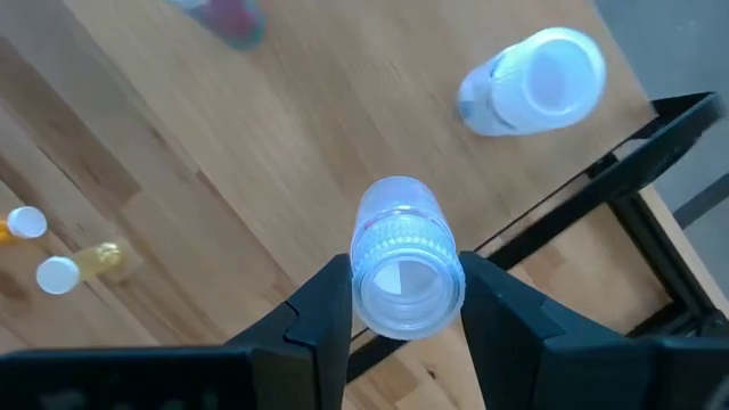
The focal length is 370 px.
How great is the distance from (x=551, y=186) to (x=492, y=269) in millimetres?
115

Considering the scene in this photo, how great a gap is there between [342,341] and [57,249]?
0.366 meters

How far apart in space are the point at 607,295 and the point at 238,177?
36.4cm

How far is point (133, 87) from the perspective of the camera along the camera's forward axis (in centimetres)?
17.2

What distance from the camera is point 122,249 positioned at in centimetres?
32.8

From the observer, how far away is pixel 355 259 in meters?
0.097

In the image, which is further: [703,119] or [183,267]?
[183,267]

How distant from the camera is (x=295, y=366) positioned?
0.158 feet

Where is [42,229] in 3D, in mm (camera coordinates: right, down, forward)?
(-284, 21, 315)

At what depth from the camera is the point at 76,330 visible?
33.7cm

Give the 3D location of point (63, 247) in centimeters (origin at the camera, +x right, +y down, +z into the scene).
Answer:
(-27.5, 3.8, 32.5)

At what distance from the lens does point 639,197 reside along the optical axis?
0.332 m

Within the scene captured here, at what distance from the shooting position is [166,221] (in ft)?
1.071

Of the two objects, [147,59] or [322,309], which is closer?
[322,309]

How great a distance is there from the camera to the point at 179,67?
171 mm

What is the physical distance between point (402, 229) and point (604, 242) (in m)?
0.336

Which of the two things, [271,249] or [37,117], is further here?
[37,117]
